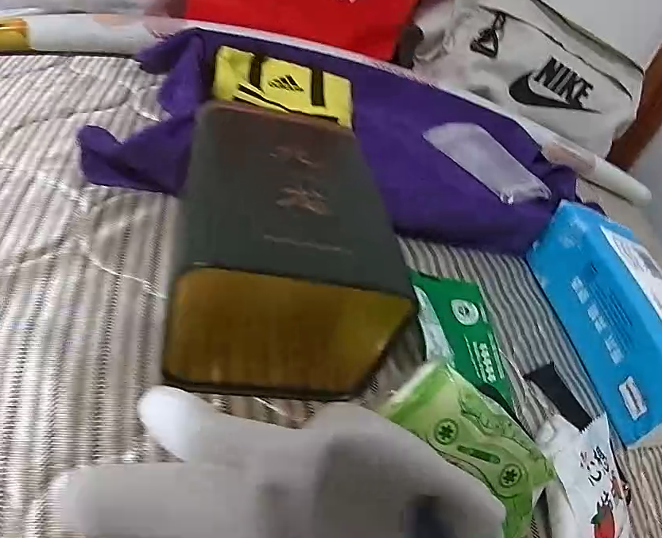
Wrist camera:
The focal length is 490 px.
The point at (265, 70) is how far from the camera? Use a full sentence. The distance from the camera to the point at (265, 70) is 36 cm.
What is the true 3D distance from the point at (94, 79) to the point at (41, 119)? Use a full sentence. The segment joining the point at (94, 79) and the point at (41, 119) has a length of 8 cm.
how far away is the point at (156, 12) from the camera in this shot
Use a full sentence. The distance from the camera to the point at (156, 12) is 41 cm.
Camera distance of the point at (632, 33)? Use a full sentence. In camera coordinates, the point at (632, 33) has a depth of 64 cm.
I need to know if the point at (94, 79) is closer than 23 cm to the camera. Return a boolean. false
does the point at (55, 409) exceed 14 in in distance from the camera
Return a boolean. false
